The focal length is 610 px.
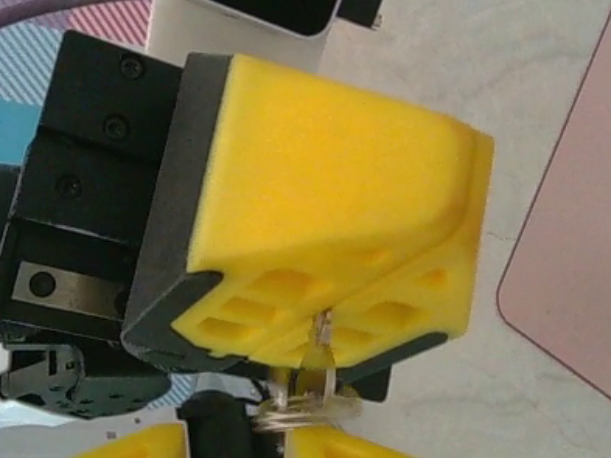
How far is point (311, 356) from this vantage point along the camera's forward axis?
0.358ft

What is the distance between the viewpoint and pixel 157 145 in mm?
138

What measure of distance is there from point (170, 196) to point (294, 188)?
0.030 metres

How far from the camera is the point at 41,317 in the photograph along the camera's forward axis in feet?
0.439

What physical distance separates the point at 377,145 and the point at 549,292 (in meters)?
0.233

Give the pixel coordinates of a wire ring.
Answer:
(297, 413)

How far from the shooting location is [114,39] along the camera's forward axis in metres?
0.660

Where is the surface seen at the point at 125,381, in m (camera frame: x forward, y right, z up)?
(0.242, -0.074, -0.062)

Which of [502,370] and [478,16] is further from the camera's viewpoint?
[478,16]

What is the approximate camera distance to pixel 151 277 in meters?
0.100

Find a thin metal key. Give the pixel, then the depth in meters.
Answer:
(324, 343), 0.101 meters

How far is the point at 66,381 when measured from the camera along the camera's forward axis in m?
0.243

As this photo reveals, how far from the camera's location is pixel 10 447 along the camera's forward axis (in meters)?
0.413

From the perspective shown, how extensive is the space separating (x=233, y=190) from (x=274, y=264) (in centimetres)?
1.1

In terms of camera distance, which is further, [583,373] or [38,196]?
[583,373]

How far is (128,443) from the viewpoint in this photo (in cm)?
8.1

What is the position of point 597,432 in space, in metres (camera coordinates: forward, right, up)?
(0.355, 0.157, -0.111)

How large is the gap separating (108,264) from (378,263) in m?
0.084

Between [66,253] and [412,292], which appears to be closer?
[412,292]
